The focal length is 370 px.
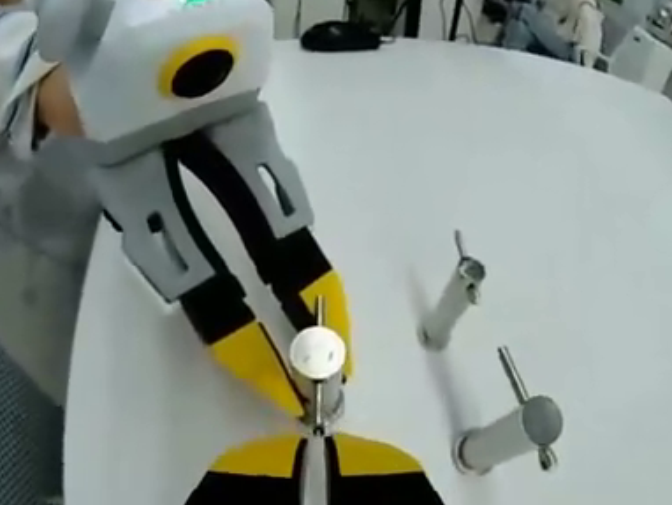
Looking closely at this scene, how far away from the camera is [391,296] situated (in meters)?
0.215

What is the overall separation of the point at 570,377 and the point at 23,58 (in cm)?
35.1

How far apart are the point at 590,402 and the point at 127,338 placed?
0.913 ft

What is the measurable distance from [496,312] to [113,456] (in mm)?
231

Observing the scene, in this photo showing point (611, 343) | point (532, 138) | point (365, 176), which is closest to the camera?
point (611, 343)

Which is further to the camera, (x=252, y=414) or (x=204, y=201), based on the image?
(x=204, y=201)

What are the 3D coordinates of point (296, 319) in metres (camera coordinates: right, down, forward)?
(-0.016, 0.028, 0.153)

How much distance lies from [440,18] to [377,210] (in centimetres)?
198.2

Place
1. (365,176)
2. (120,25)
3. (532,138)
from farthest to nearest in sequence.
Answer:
1. (532,138)
2. (365,176)
3. (120,25)

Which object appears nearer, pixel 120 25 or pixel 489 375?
pixel 120 25

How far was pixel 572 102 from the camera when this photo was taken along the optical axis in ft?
1.427

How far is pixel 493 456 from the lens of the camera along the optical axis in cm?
12.6

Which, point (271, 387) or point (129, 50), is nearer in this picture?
point (129, 50)

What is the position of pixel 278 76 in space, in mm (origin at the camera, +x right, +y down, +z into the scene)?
(-63, -205, 396)

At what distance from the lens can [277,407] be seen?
17.1 centimetres

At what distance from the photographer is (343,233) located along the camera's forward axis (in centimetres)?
24.5

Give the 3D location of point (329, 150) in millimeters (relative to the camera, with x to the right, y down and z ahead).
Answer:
(-4, -85, 303)

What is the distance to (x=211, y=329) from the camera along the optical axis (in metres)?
0.129

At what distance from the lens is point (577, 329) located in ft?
0.673

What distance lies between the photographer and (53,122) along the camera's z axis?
0.462 ft

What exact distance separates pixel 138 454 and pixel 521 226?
0.956 ft

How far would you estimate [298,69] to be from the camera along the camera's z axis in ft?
1.341

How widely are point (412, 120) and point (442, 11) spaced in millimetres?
1845
